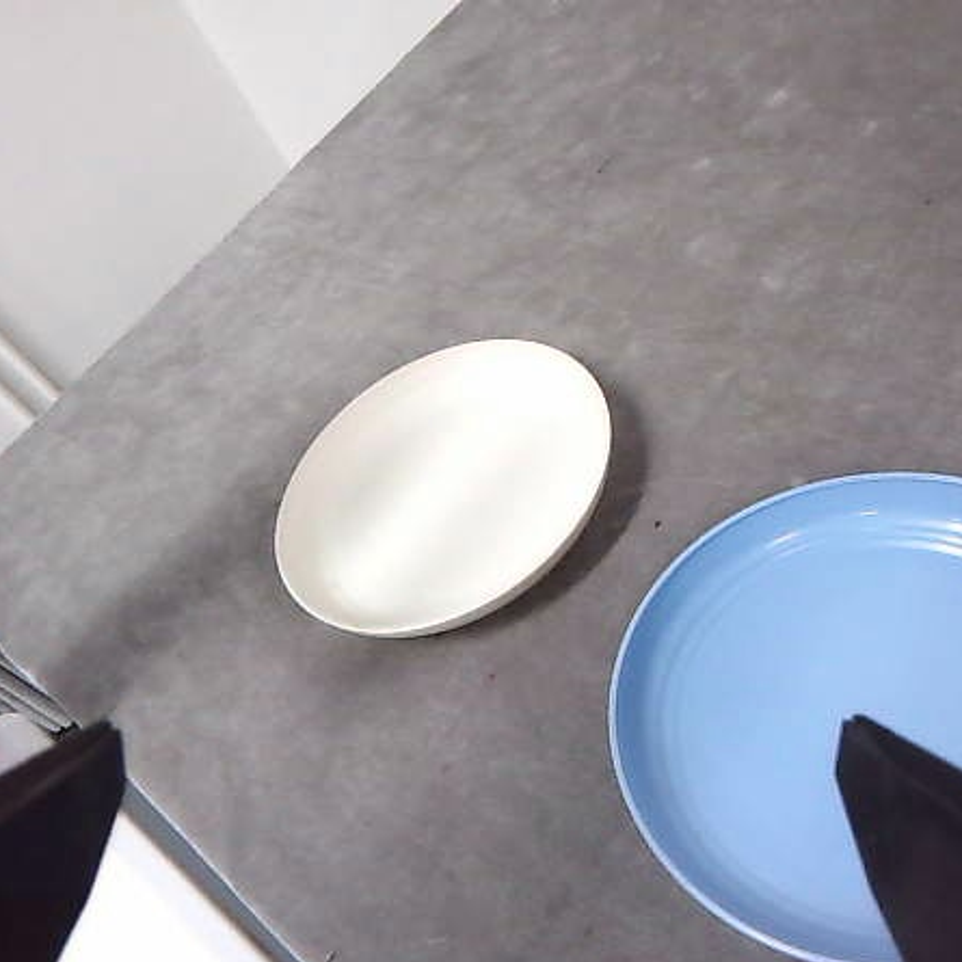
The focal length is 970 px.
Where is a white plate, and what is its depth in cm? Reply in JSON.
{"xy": [444, 483], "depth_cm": 55.0}
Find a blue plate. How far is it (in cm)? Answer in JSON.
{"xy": [896, 705], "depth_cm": 37.1}
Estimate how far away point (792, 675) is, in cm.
39.3
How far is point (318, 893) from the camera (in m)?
0.432
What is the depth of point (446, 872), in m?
0.413
